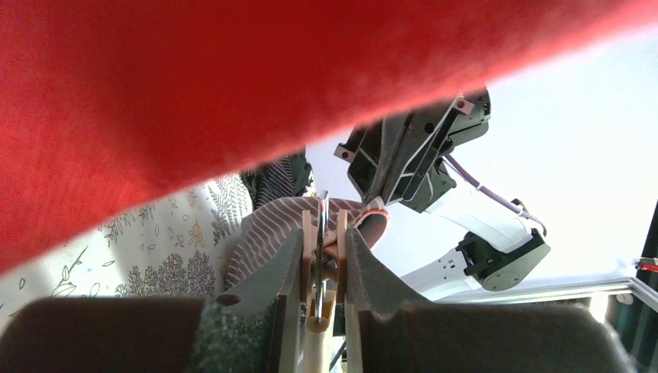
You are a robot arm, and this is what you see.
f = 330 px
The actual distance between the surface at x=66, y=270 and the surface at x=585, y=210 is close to 113.8 cm.
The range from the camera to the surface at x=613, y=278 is 100.1 cm.
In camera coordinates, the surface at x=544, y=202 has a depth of 91.4 cm.
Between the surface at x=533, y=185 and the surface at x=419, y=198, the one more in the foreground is the surface at x=419, y=198.
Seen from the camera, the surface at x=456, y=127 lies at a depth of 34.7 cm.
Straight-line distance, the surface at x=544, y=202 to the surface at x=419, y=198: 71.3 cm.
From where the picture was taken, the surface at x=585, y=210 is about 92.3 cm away.
